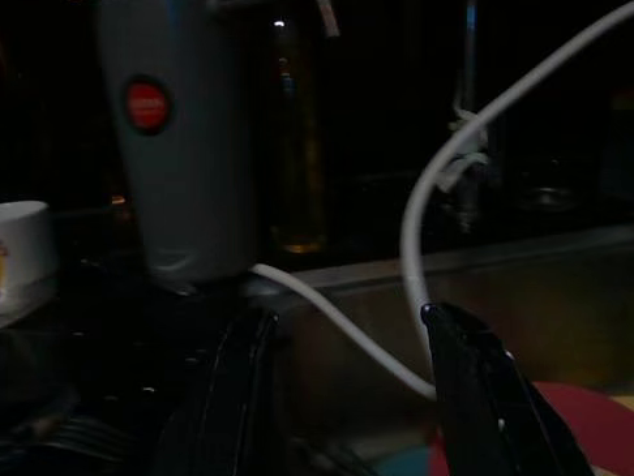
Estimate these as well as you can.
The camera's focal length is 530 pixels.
### Determine whether the surface at (x=235, y=230) is located at a distance greater than 910 millimeters from the camera. Answer yes or no.
no

### Determine whether the surface at (x=243, y=134) is located at a distance greater than 1000 millimeters from the camera. Answer yes or no.
no

### Determine whether the surface at (x=209, y=329) is located at a distance greater than 200 millimeters from the camera. Answer yes or no.
yes

### Determine whether the surface at (x=629, y=449) is located at a distance greater than 260 millimeters from the camera. Answer yes or no.
yes

### Determine whether the surface at (x=204, y=167) is located at a distance greater than 600 millimeters from the camera. Answer yes or no.
no

